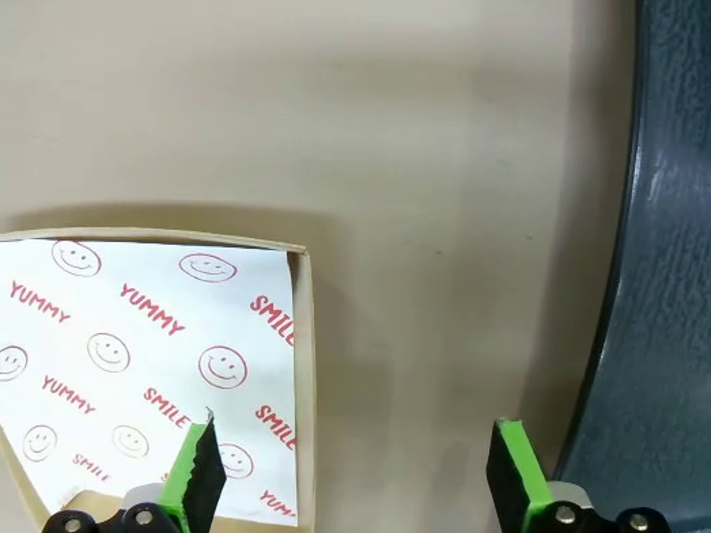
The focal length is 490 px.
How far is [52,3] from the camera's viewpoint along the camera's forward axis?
0.13 metres

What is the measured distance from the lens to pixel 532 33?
13.2 centimetres

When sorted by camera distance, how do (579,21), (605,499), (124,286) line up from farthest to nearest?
(605,499), (124,286), (579,21)

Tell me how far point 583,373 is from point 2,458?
0.28 metres

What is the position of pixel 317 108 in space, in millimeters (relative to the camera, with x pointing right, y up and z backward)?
(-11, 48, -143)

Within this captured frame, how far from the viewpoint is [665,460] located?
0.17 meters

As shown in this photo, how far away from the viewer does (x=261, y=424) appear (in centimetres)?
17.7

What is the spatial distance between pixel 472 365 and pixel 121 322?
12.5cm

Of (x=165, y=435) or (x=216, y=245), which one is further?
(x=165, y=435)

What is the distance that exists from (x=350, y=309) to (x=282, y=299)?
2.2cm

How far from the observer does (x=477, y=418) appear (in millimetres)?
172

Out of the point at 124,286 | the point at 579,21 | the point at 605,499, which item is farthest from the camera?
the point at 605,499

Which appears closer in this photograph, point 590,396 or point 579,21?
point 579,21

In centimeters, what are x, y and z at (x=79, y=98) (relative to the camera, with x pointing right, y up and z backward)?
(-9.4, 5.9, -14.5)

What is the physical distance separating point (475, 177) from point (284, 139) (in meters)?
0.06

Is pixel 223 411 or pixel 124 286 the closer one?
pixel 124 286

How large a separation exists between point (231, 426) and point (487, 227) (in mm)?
118

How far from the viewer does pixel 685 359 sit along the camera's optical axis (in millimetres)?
154

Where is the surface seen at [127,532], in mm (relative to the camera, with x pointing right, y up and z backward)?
(-47, -54, -83)

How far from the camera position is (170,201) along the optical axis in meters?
0.15

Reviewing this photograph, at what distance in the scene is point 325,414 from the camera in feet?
0.57

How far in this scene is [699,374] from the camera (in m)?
0.16

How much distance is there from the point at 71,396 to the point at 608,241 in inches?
8.23
